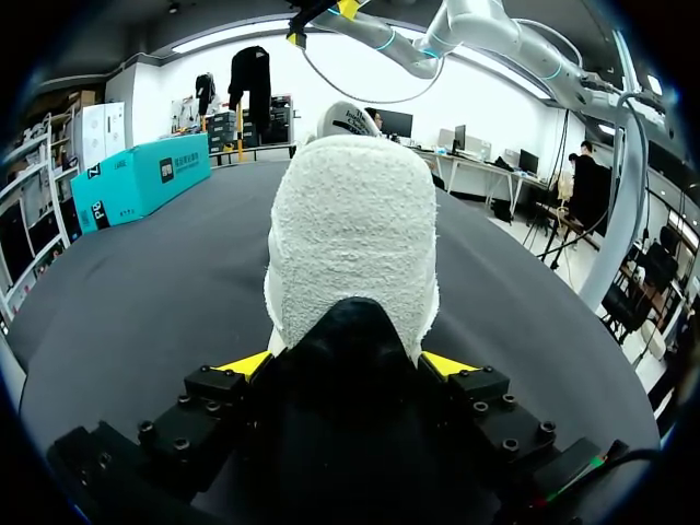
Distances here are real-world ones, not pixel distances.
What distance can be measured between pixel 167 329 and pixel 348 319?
147 millimetres

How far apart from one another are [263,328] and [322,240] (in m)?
0.094

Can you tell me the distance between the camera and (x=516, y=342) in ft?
0.453

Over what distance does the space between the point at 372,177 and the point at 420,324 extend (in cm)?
6.3

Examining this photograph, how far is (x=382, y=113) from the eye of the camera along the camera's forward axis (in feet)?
8.384

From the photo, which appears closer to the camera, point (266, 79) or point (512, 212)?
point (266, 79)

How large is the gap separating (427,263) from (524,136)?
4872 millimetres

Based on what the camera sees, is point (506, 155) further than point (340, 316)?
Yes

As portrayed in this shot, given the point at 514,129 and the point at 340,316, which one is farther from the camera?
the point at 514,129

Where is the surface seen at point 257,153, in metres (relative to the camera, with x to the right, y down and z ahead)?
(-1.281, -1.617, 2.803)

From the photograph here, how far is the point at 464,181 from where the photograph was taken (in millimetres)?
3212

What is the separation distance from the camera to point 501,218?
2925 mm

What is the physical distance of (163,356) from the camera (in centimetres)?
11.1

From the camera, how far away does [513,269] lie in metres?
0.229

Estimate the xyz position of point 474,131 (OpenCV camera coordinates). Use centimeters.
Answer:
(202.1, -218.8, 283.2)

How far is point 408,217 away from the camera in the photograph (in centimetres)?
8.3

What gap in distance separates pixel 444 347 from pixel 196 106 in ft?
12.643

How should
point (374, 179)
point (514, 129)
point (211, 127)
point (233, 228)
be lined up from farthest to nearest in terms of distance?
point (514, 129)
point (211, 127)
point (233, 228)
point (374, 179)

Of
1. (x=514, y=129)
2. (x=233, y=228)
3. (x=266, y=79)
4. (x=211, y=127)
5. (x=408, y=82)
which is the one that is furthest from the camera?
(x=514, y=129)

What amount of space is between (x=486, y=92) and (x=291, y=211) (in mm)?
4313

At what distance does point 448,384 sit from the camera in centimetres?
7.3

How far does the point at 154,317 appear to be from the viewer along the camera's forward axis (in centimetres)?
13.7

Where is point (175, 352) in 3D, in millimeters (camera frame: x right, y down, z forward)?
(-117, 57, 116)
